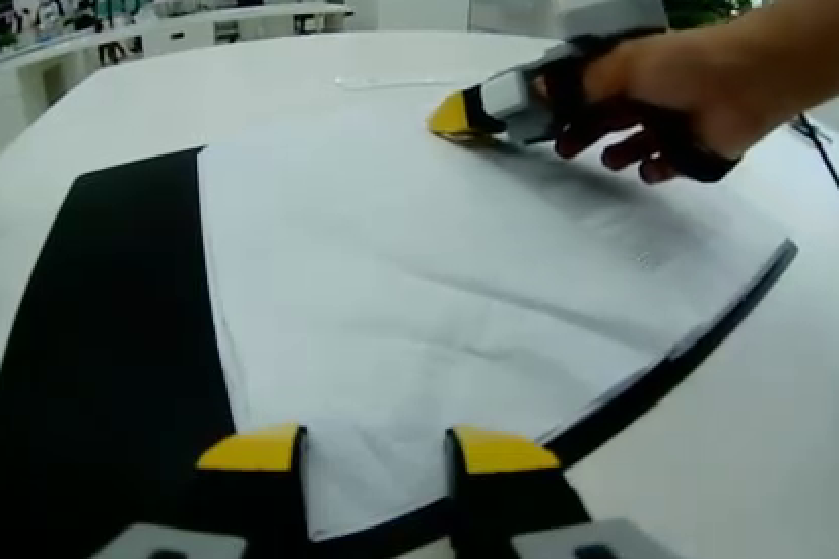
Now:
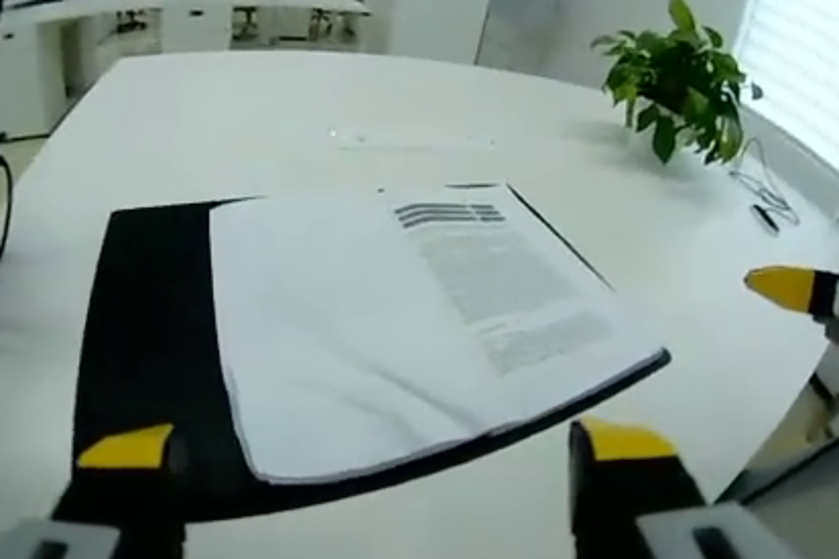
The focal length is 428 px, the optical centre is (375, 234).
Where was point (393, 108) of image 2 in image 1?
[400, 60]
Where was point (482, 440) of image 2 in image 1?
[665, 366]
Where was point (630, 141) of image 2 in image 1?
hidden
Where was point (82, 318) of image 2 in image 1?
[21, 289]
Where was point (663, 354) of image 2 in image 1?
[790, 245]
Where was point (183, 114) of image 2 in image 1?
[166, 91]
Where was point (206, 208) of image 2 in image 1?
[192, 153]
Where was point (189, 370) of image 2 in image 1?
[162, 335]
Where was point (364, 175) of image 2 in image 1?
[386, 106]
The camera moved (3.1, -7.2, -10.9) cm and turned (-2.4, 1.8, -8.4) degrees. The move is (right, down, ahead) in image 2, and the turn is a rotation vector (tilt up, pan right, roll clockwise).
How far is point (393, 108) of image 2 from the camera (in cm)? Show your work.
In image 1: (400, 60)
Lens distortion: too large to triangulate
Depth ≈ 74.8 cm
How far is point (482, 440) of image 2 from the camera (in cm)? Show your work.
In image 1: (665, 366)
Lens distortion: too large to triangulate
Depth ≈ 25.6 cm
